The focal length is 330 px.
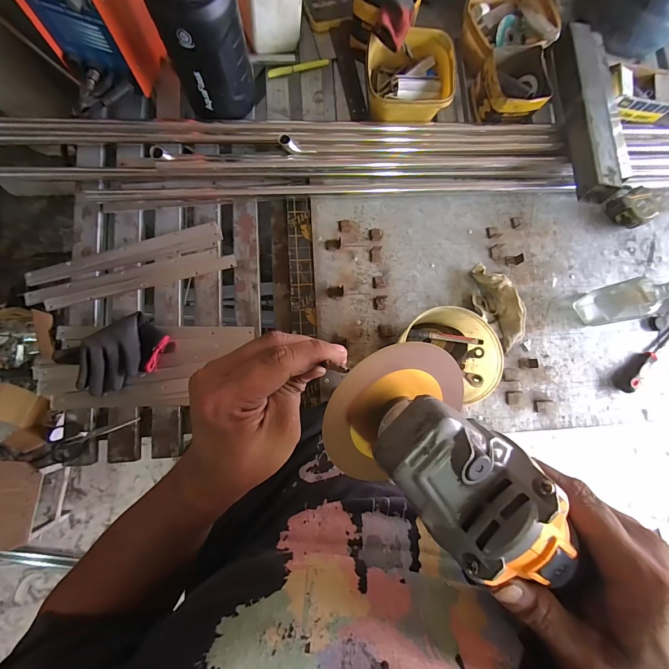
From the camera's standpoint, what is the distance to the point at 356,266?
655mm

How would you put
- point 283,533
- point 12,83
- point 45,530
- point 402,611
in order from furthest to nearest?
1. point 45,530
2. point 12,83
3. point 283,533
4. point 402,611

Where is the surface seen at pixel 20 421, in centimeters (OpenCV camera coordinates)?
(-124.2, 34.4, 128.8)

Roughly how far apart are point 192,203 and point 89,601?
24.79 inches

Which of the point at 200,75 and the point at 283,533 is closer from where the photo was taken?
the point at 283,533

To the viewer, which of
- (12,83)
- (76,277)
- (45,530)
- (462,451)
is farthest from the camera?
(45,530)

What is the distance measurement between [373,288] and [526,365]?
0.347 metres

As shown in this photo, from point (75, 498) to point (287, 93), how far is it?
1.674m

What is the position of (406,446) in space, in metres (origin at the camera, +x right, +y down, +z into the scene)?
(0.037, 0.057, 0.166)

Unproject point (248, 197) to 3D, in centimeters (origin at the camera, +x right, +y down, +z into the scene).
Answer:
(-17.7, -28.2, 66.8)

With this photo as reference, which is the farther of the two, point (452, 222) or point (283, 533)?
point (452, 222)

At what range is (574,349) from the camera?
26.45 inches

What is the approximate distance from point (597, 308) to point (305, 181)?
642mm

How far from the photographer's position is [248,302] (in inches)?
25.45

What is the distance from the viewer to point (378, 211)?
26.50 inches

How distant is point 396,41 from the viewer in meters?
0.617

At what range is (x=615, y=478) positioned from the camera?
1.547 meters

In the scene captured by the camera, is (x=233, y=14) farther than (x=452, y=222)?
No

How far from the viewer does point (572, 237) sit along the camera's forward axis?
2.342 feet

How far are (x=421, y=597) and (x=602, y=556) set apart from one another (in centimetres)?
11.2

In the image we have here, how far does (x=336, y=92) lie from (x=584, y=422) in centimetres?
86.7

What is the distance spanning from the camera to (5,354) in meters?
1.241

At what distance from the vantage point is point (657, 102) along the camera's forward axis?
2.323 ft
